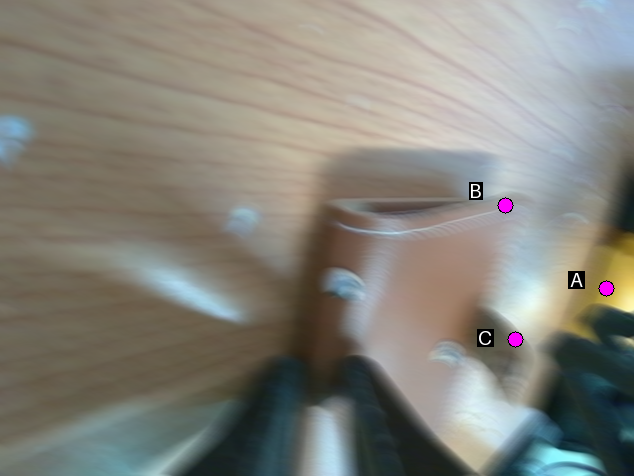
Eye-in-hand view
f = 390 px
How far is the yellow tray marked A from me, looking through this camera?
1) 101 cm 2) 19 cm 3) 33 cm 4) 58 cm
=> 3)
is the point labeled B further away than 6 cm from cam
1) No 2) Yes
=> 2)
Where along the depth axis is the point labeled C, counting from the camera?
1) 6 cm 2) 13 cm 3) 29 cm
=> 2)
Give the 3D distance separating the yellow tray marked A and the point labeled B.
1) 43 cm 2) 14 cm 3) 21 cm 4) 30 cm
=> 4)
